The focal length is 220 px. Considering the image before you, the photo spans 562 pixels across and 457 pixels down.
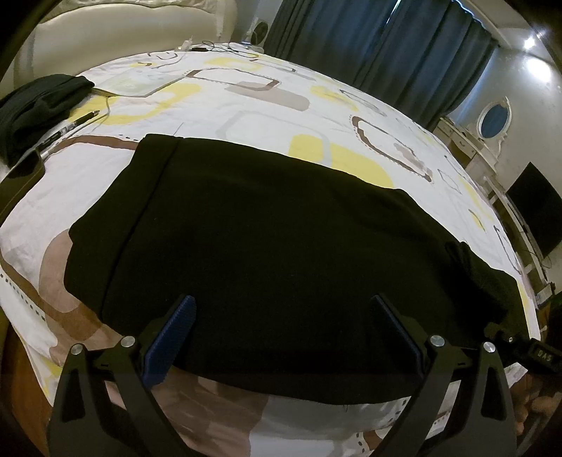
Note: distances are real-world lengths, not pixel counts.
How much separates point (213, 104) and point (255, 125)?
9.8cm

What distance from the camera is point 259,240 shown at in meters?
0.143

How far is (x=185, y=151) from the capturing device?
0.554 feet

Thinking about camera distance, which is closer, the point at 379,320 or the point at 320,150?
the point at 379,320

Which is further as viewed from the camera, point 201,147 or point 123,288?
point 201,147

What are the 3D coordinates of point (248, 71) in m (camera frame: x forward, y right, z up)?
(0.544, -0.104, 0.540)

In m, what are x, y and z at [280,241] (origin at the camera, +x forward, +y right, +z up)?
(0.147, 0.000, -0.003)

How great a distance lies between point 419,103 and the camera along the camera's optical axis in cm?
209.0

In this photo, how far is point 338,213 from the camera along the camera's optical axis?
180 mm

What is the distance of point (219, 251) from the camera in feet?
0.432

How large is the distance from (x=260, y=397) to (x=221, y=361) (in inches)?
1.25

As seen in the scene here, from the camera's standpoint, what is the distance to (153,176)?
14.7cm

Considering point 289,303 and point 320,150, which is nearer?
point 289,303

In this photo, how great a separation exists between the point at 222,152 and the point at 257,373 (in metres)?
0.174

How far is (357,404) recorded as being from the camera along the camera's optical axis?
97mm

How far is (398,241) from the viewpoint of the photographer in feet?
0.608

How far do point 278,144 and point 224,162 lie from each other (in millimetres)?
119

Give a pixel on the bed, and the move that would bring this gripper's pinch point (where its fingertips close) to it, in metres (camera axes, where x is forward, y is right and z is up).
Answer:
(246, 98), offset (0.225, -0.067, 0.306)
